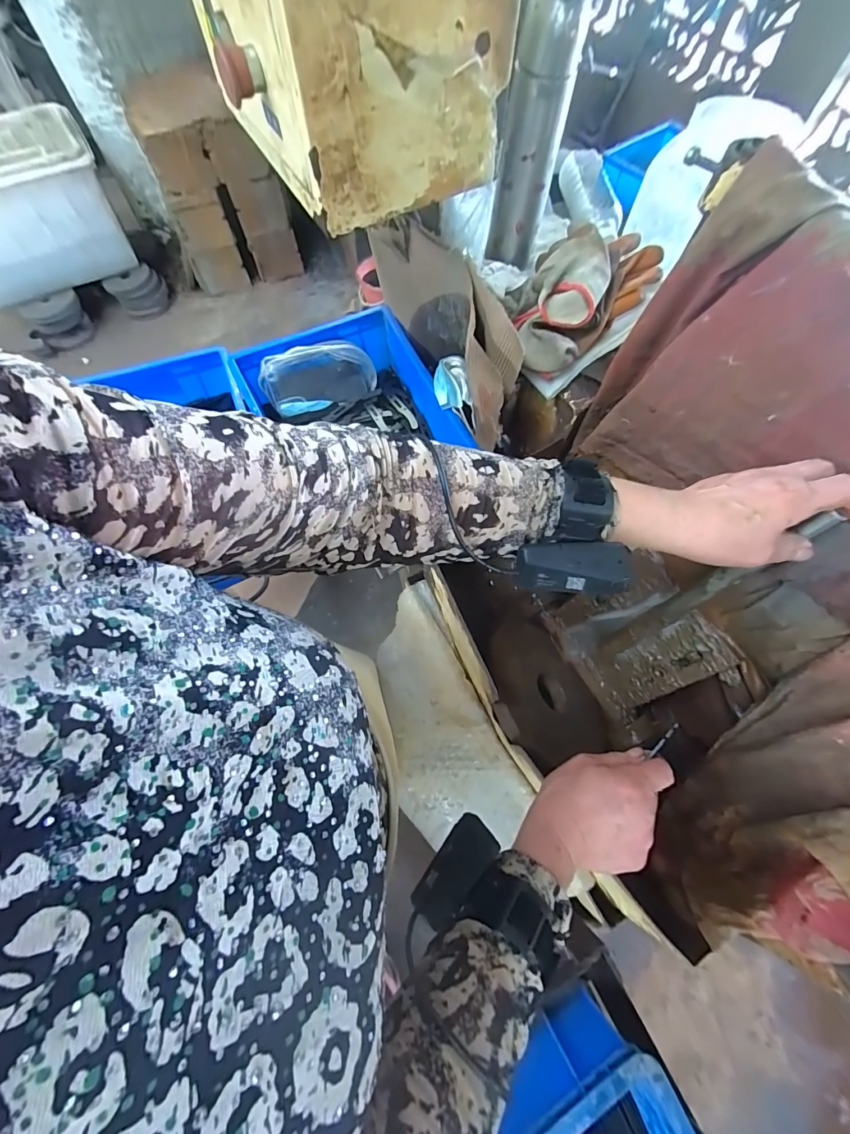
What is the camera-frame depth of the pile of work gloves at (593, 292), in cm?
51.3
